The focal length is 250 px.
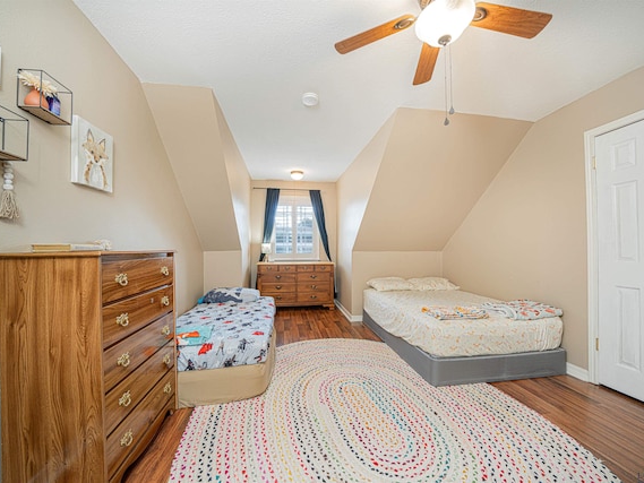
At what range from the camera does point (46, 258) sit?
1.00 meters

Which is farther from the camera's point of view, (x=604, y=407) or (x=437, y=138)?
(x=437, y=138)

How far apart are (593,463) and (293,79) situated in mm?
2958

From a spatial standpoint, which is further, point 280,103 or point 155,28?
point 280,103

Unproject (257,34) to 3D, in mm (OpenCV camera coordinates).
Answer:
(-383, -1237, 1500)

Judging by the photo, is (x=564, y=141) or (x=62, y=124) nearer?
(x=62, y=124)

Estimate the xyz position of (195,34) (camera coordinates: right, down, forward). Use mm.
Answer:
(-752, -1234, 1504)

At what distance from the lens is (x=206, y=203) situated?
2.95 meters

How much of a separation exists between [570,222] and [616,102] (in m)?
0.96

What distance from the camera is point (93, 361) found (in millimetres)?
1021

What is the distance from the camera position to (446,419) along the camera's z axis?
5.40 ft

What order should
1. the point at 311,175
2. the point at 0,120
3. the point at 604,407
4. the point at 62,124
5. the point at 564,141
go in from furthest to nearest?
1. the point at 311,175
2. the point at 564,141
3. the point at 604,407
4. the point at 62,124
5. the point at 0,120

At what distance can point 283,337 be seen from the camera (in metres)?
3.12

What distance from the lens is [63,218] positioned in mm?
1301

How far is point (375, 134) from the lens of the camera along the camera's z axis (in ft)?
9.04

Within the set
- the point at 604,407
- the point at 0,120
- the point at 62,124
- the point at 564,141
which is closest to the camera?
the point at 0,120

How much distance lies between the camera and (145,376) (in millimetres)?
1381

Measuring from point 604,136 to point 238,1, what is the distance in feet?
9.28

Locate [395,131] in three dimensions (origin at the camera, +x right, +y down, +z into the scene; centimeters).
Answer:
(73, -109, 246)

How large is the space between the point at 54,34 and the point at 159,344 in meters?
1.70

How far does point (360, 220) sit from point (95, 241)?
2.71 metres

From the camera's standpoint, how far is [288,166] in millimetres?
3876

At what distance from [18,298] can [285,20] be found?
1.80 m
